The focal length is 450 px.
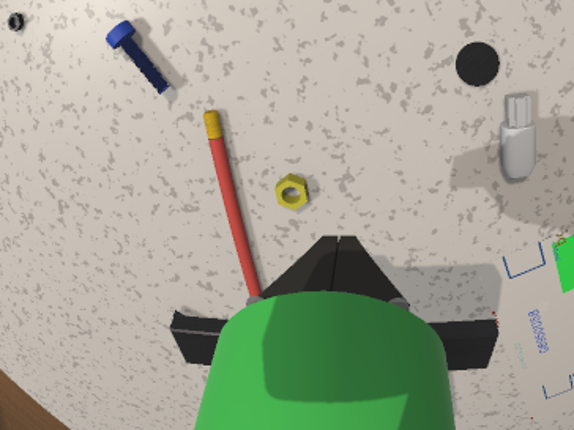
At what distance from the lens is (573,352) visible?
28.7cm

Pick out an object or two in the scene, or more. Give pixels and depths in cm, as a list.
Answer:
- coin (477, 63): 19.2 cm
- bolt (136, 54): 20.8 cm
- plug (518, 137): 19.5 cm
- nut (290, 199): 24.5 cm
- pen (231, 200): 24.6 cm

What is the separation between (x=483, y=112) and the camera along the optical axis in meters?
0.206

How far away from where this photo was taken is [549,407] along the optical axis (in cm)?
32.6

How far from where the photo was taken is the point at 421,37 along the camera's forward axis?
19.2cm

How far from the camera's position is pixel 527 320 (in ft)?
0.899

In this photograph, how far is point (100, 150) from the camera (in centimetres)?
25.3

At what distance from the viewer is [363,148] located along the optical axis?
227mm

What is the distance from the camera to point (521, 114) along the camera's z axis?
191 millimetres
